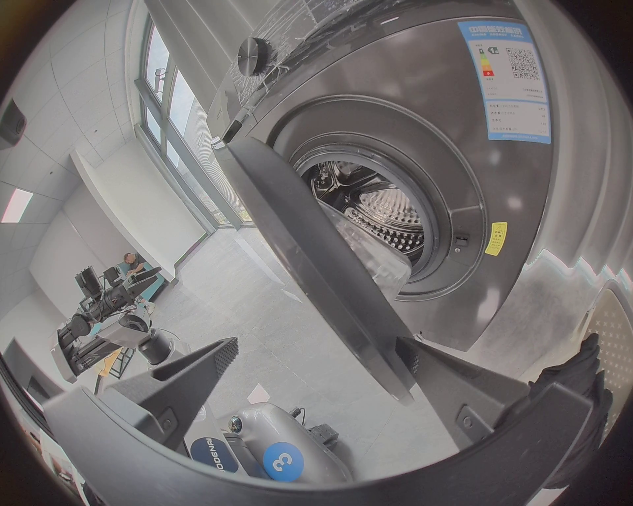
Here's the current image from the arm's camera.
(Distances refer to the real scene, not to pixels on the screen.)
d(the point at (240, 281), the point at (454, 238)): 144.5 cm
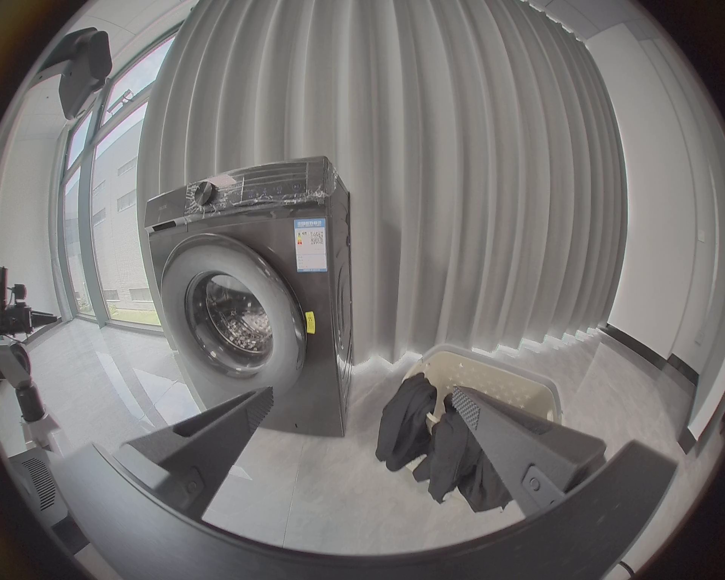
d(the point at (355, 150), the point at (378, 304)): 69.5 cm
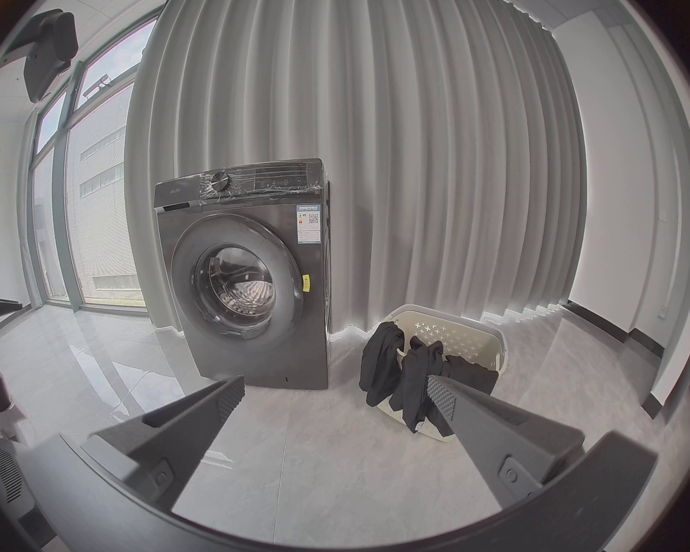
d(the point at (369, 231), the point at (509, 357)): 104.1 cm
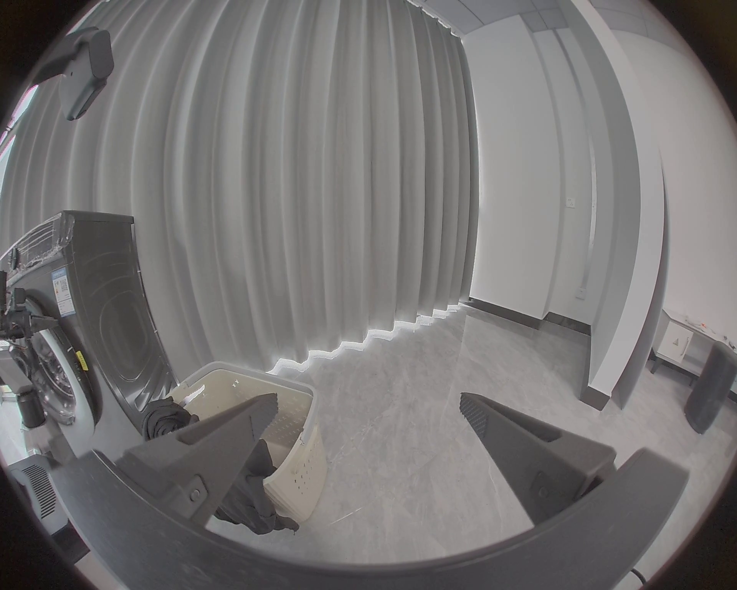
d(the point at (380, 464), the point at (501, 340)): 117.2 cm
